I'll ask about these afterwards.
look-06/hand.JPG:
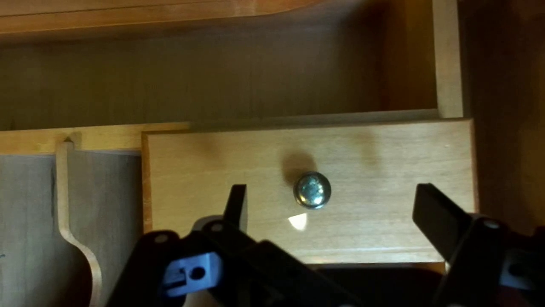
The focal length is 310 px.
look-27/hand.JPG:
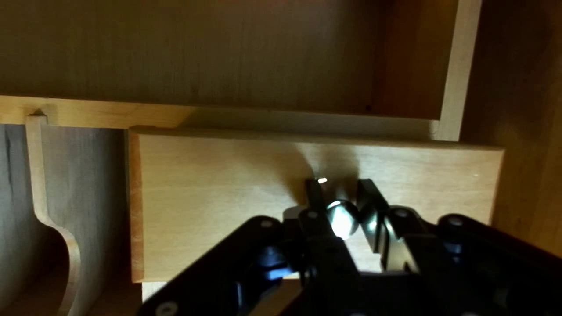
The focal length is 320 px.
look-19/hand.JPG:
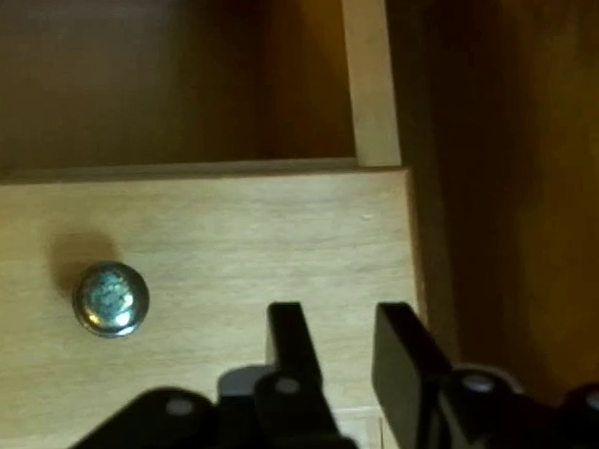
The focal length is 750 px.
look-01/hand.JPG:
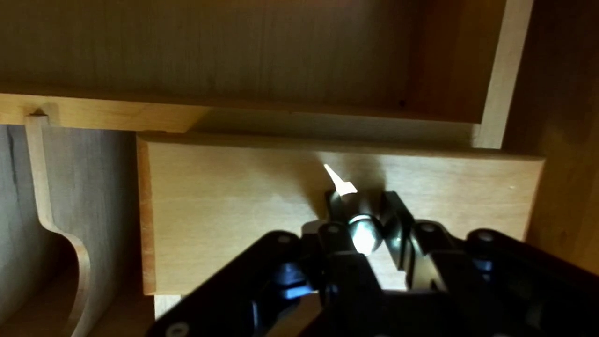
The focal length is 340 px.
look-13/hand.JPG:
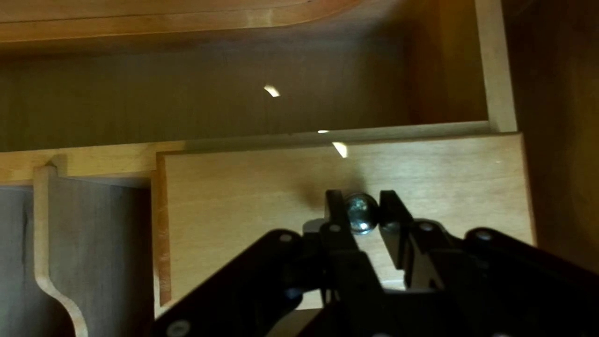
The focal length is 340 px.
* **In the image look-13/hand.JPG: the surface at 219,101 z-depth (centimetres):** 36.3
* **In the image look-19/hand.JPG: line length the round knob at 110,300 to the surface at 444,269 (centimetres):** 26.7
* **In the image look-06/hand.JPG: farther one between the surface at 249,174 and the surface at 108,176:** surface at 108,176
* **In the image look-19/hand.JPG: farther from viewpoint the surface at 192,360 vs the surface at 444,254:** surface at 444,254
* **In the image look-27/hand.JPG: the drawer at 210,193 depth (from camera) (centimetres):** 16.8
